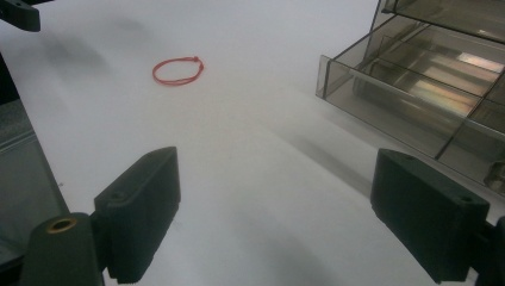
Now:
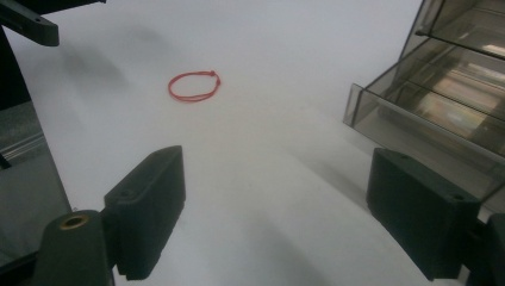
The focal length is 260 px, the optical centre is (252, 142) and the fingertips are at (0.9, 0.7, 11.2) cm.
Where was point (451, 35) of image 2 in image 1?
[417, 14]
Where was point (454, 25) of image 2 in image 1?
[419, 6]
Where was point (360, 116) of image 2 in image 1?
[331, 87]
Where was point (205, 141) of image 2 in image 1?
[189, 121]
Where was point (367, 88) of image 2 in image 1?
[336, 59]
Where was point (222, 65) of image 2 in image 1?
[205, 51]
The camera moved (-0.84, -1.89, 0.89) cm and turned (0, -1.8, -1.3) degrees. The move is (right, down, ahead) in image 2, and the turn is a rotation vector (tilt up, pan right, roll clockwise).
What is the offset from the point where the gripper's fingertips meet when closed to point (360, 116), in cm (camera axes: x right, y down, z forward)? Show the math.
In image 1: (331, 87)
Lens distortion: small
Corrected for the turn = (331, 87) rotated by (0, 1.8, 1.3) degrees = (341, 88)
Disparity in y = 88 − 116 = -28 px
Pixels from centre = 88 − 142 = -54 px
Depth = (focal length × move down − pixels from centre × move ahead) ÷ disparity = (260 × (-1.89) − (-54) × 0.89) ÷ (-28) = (-491.4 − (-48.06)) ÷ (-28) = -443.34 ÷ (-28) = 15.8 cm
Right of the camera = (x − centre x) × depth ÷ focal length = (360 − 252) × 15.8 ÷ 260 = 6.6 cm
Down from the camera = (y − centre y) × depth ÷ focal length = (116 − 142) × 15.8 ÷ 260 = -1.6 cm
From the fingertips = (right, down, depth) − fingertips = (6.6, -1.6, 15.8) − (0.9, 0.7, 11.2) = (5.7, -2.3, 4.6) cm
Is that point where the fingertips would close? no
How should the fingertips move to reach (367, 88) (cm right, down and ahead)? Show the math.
In image 1: (336, 59)
Lens distortion: small
Corrected for the turn = (336, 59) rotated by (0, 1.8, 1.3) degrees = (347, 60)
Disparity in y = 60 − 88 = -28 px
Pixels from centre = 60 − 142 = -82 px
Depth = (focal length × move down − pixels from centre × move ahead) ÷ disparity = (260 × (-1.89) − (-82) × 0.89) ÷ (-28) = (-491.4 − (-72.98)) ÷ (-28) = -418.42 ÷ (-28) = 14.9 cm
Right of the camera = (x − centre x) × depth ÷ focal length = (367 − 252) × 14.9 ÷ 260 = 6.6 cm
Down from the camera = (y − centre y) × depth ÷ focal length = (88 − 142) × 14.9 ÷ 260 = -3.1 cm
From the fingertips = (right, down, depth) − fingertips = (6.6, -3.1, 14.9) − (0.9, 0.7, 11.2) = (5.7, -3.8, 3.7) cm
Is that point where the fingertips would close? no
